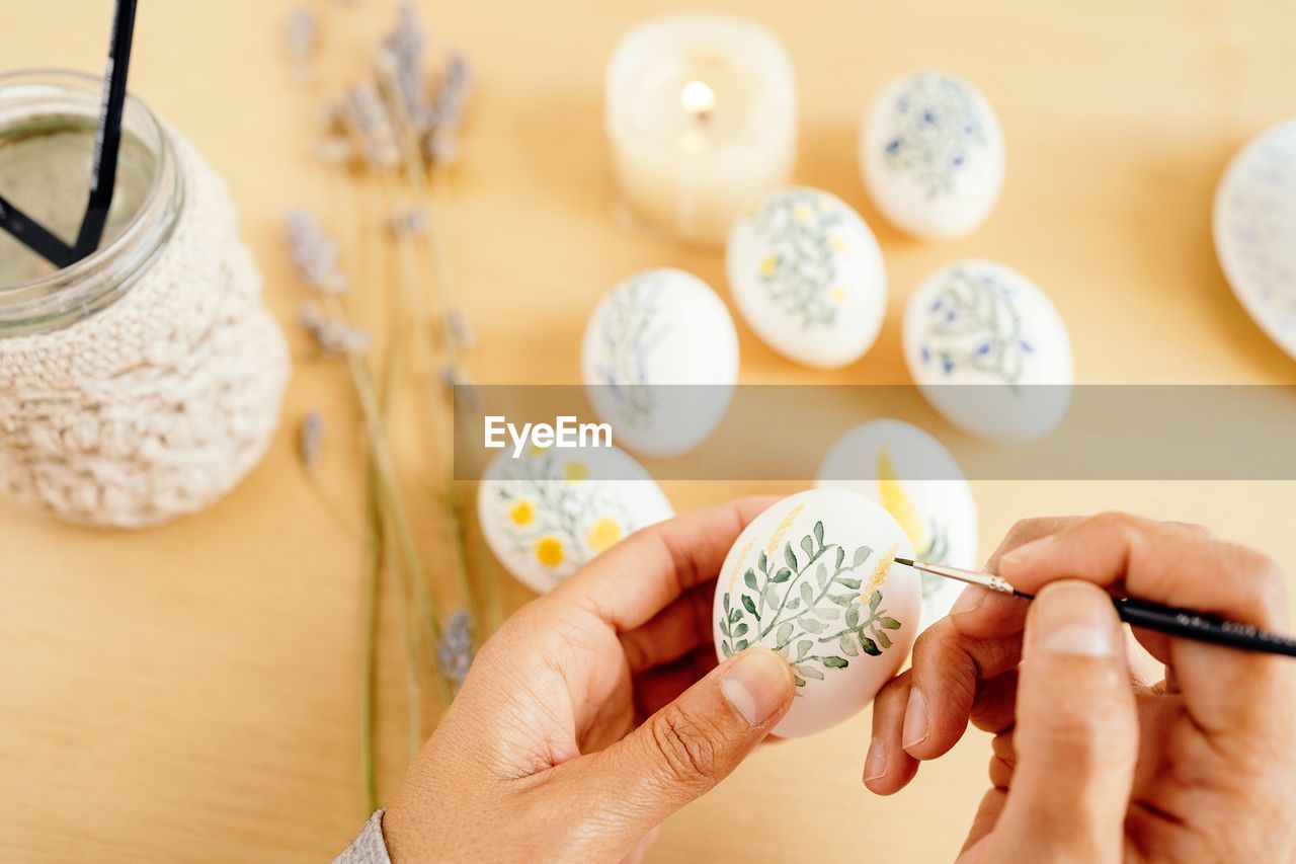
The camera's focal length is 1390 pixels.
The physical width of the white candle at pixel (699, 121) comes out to 5.8 centimetres.
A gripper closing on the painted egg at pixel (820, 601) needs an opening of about 4.6 centimetres.
